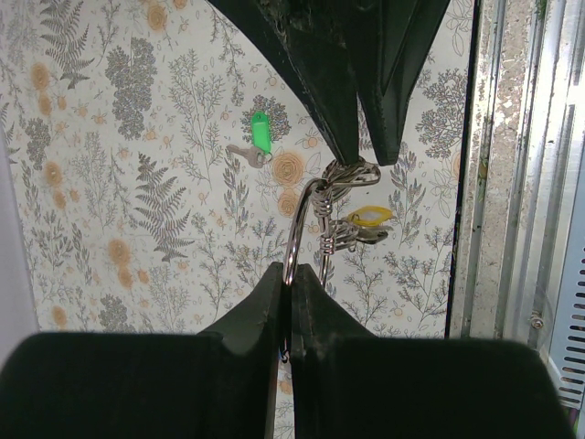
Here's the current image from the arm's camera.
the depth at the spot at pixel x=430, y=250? Approximately 366 mm.
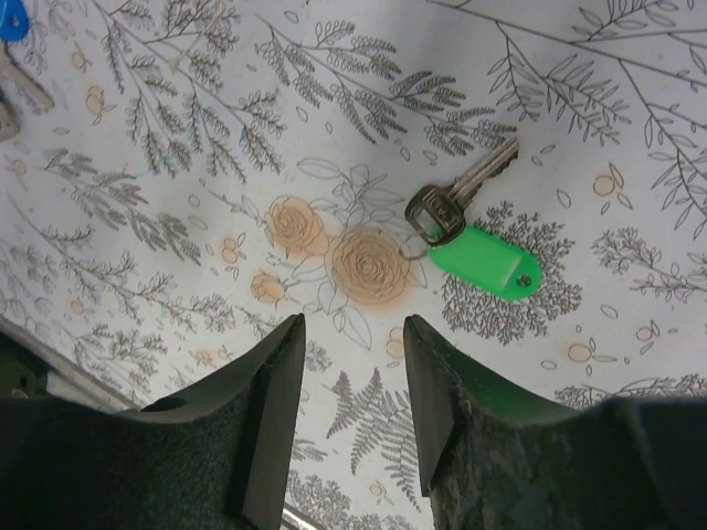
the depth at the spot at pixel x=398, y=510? Approximately 254 mm.
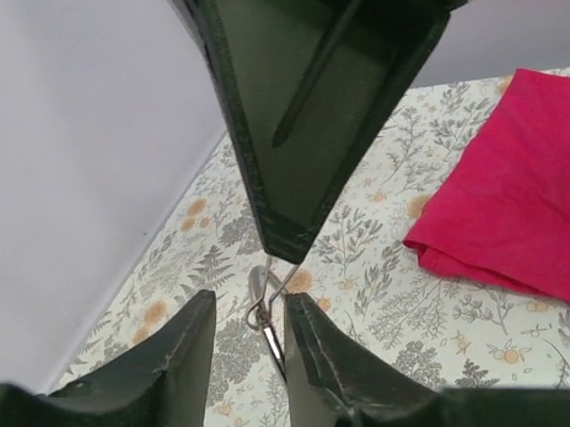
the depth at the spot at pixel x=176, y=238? Approximately 807 mm.
